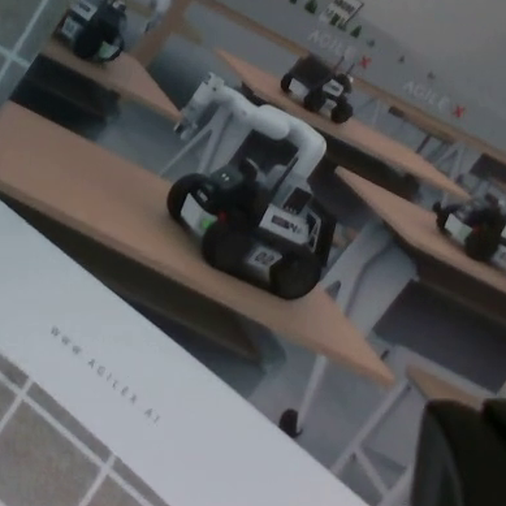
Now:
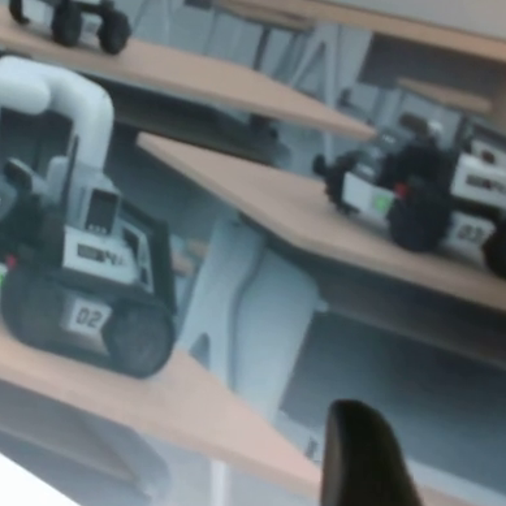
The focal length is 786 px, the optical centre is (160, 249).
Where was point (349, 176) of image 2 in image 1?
[451, 215]
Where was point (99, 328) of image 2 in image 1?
[269, 266]
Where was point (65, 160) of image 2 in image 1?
[284, 168]
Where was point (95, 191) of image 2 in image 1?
[297, 189]
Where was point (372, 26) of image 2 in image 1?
[483, 150]
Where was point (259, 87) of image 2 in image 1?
[416, 161]
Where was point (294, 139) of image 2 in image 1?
[427, 191]
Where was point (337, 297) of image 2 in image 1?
[426, 275]
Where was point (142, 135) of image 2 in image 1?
[339, 167]
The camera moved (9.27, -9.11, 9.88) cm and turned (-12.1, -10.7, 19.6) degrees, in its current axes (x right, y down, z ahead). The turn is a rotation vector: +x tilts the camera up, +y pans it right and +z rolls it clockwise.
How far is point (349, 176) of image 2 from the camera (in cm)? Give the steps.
Match in image 1: (451, 215)
Lens distortion: small
Without the rotation = (451, 215) rotated by (12.1, 10.7, -19.6) degrees = (585, -103)
Disparity in y = -103 - 176 = -279 px
Pixels from centre = -103 - 249 = -352 px
Depth = (focal length * move down - pixels from centre * move ahead) / disparity = (786 * (-9.11) - (-352) * 9.88) / (-279) = (-7160.46 - (-3477.76)) / (-279) = -3682.7 / (-279) = 13.2 cm
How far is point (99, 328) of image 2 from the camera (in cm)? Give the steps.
Match in image 1: (269, 266)
Lens distortion: small
Without the rotation = (269, 266) rotated by (12.1, 10.7, -19.6) degrees = (396, 31)
Disparity in x = 396 - 99 = 297 px
Pixels from centre = 396 - 160 = 236 px
Depth = (focal length * move right - pixels from centre * move ahead) / disparity = (786 * 9.27 - 236 * 9.88) / 297 = (7286.22 - 2331.68) / 297 = 4954.54 / 297 = 16.7 cm
